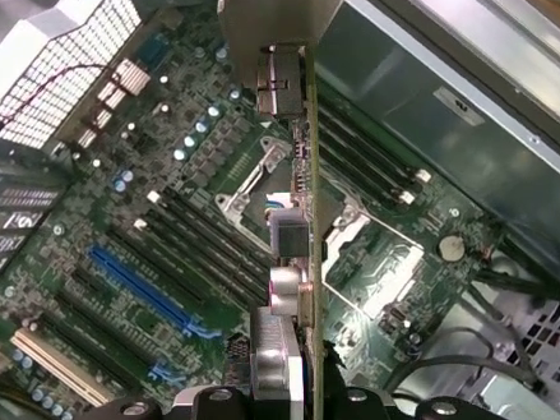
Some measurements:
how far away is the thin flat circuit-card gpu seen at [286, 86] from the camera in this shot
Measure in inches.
About 4.8 inches.

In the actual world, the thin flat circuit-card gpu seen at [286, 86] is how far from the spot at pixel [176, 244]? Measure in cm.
About 27.0 centimetres.

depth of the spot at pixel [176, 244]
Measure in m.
About 0.374 metres.

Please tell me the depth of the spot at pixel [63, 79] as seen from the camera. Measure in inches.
About 11.6 inches.

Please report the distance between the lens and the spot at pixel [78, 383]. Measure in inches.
About 14.1 inches.

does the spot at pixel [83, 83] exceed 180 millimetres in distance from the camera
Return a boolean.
True

